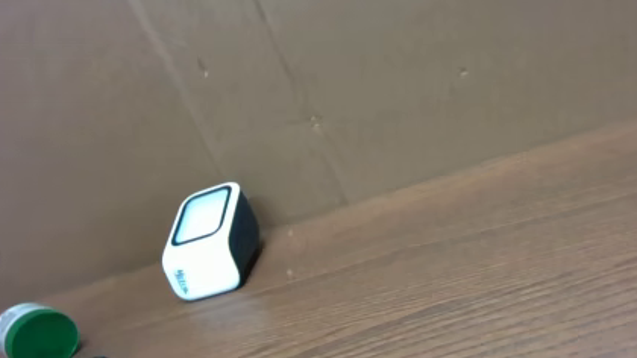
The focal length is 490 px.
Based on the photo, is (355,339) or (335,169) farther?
(335,169)

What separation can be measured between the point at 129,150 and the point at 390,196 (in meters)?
0.36

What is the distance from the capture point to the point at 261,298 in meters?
0.53

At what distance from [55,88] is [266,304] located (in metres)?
0.42

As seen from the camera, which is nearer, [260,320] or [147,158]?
[260,320]

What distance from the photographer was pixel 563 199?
0.45 meters

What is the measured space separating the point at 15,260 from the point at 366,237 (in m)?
0.63

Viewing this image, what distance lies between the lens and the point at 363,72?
59.0 cm

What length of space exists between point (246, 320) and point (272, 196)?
0.733 ft

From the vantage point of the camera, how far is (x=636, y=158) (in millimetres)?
462

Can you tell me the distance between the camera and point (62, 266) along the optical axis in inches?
33.31

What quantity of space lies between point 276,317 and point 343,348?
0.10m

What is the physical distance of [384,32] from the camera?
56.4 cm

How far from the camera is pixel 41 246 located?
0.84 m

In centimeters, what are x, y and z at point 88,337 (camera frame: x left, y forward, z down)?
(27.9, 62.9, 19.5)

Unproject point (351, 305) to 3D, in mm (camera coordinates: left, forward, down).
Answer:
(-31, 449, 117)

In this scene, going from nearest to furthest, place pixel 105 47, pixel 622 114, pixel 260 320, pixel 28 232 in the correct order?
pixel 260 320 < pixel 622 114 < pixel 105 47 < pixel 28 232

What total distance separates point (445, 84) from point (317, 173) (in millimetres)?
203

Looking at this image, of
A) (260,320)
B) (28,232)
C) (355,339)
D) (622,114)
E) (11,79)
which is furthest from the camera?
(28,232)

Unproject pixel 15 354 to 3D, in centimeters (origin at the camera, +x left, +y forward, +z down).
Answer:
(32.3, 56.1, 19.0)

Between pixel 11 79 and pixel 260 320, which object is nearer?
pixel 260 320

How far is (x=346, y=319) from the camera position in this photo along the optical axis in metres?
0.43

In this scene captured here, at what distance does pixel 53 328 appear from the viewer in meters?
0.59
